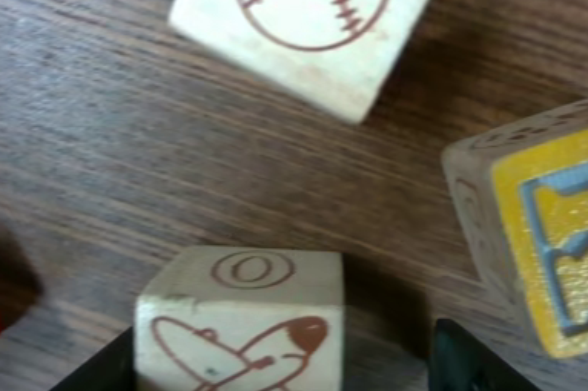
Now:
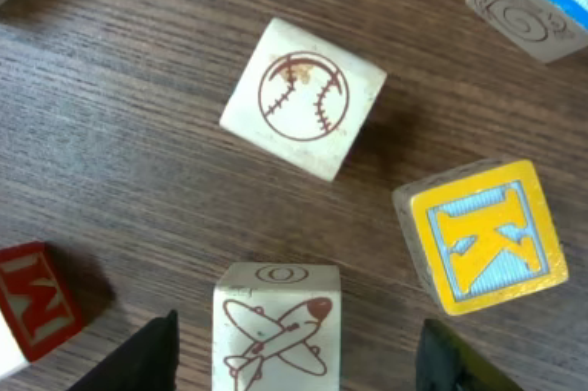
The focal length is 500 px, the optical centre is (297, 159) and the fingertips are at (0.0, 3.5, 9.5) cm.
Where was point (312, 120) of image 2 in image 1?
[327, 14]
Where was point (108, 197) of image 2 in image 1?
[27, 148]
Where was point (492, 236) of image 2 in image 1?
out of view
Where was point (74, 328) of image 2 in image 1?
out of view
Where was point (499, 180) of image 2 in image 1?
out of view
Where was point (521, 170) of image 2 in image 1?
out of view
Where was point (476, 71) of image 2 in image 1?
out of view
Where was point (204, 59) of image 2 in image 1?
out of view
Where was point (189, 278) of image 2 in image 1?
[146, 265]
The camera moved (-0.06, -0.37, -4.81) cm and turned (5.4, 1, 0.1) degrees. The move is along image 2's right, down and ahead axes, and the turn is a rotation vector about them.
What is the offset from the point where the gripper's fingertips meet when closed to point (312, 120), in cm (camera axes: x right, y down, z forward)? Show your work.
Same point in image 1: (327, 14)
Lens distortion: small
Corrected for the turn = (327, 14) rotated by (-5.4, -1, -0.1) degrees = (317, 64)
Disparity in y = 64 − 120 = -56 px
Pixels from centre = 64 − 159 = -95 px
Depth = (focal length × move down − pixels from centre × move ahead) ÷ disparity = (500 × (-0.37) − (-95) × (-4.81)) ÷ (-56) = (-185 − 456.95) ÷ (-56) = -641.95 ÷ (-56) = 11.5 cm
Right of the camera = (x − centre x) × depth ÷ focal length = (312 − 297) × 11.5 ÷ 500 = 0.3 cm
Down from the camera = (y − centre y) × depth ÷ focal length = (120 − 159) × 11.5 ÷ 500 = -0.9 cm
Offset = (right, down, depth) − fingertips = (0.3, -0.9, 11.5) − (0.0, 3.5, 9.5) = (0.3, -4.4, 2.0) cm
Between the fingers? no
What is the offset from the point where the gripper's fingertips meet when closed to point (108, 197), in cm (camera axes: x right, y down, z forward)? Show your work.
Same point in image 1: (27, 148)
Lens distortion: small
Corrected for the turn = (27, 148) rotated by (-5.4, -1, -0.1) degrees = (15, 196)
Disparity in x = 15 − 108 = -93 px
Pixels from centre = 15 − 297 = -282 px
Depth = (focal length × move right − pixels from centre × move ahead) ÷ disparity = (500 × (-0.06) − (-282) × (-4.81)) ÷ (-93) = (-30 − 1356.42) ÷ (-93) = -1386.42 ÷ (-93) = 14.9 cm
Right of the camera = (x − centre x) × depth ÷ focal length = (108 − 297) × 14.9 ÷ 500 = -5.6 cm
Down from the camera = (y − centre y) × depth ÷ focal length = (197 − 159) × 14.9 ÷ 500 = 1.1 cm
Offset = (right, down, depth) − fingertips = (-5.6, 1.1, 14.9) − (0.0, 3.5, 9.5) = (-5.6, -2.4, 5.4) cm
Between the fingers? no
